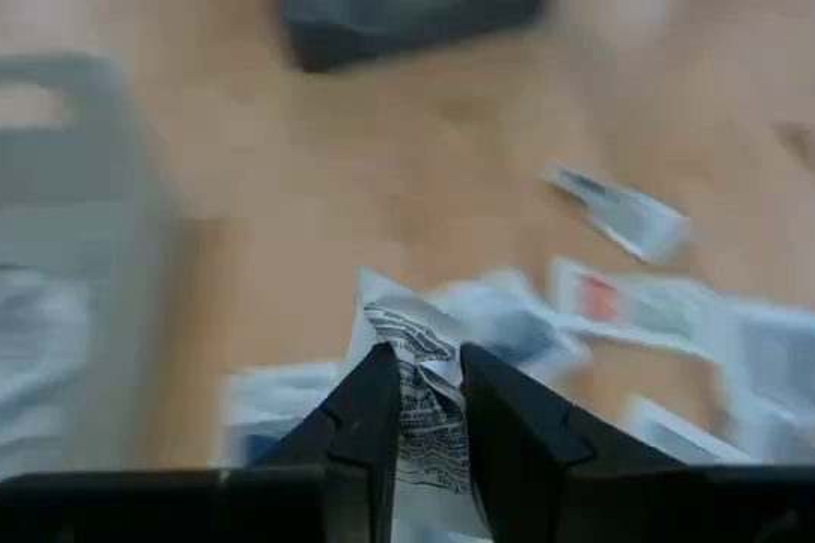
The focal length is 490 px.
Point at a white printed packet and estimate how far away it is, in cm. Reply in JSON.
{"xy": [649, 309], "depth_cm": 20.0}
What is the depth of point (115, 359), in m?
0.169
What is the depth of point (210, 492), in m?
0.035
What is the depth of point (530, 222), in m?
0.231
